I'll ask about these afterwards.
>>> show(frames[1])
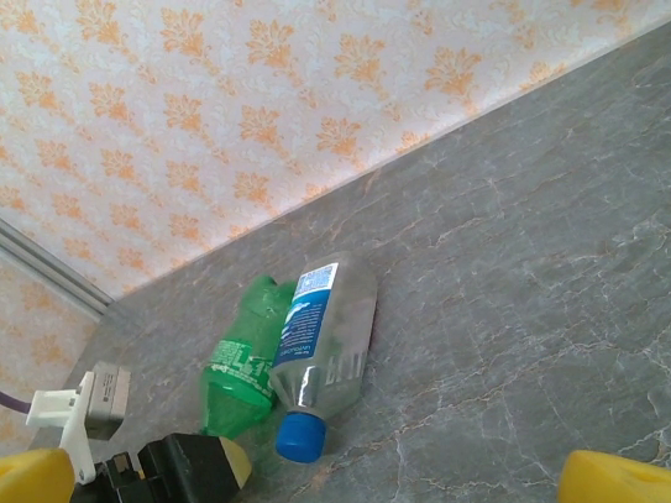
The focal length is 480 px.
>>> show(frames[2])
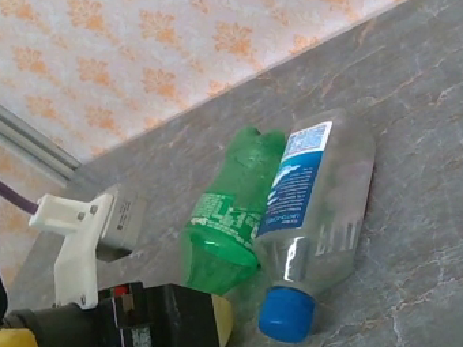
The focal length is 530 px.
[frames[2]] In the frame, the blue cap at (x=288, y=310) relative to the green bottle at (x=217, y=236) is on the right.
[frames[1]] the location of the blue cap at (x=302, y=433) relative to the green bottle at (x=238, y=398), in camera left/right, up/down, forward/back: 4.7 cm to the right, 1.1 cm down and 5.0 cm back
